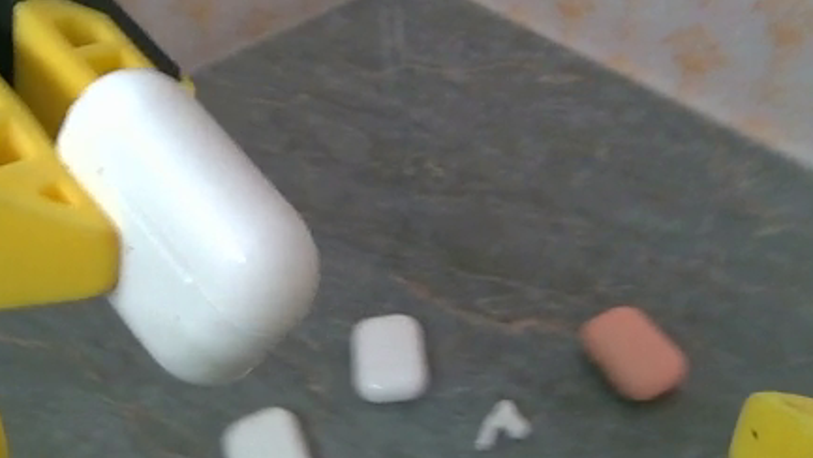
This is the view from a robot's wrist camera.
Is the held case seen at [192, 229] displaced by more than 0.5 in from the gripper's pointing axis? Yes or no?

yes

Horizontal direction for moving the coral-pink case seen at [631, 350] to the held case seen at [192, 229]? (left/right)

left

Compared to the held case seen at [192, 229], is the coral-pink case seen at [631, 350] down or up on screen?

down

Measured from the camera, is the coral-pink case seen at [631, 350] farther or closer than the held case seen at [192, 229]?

farther

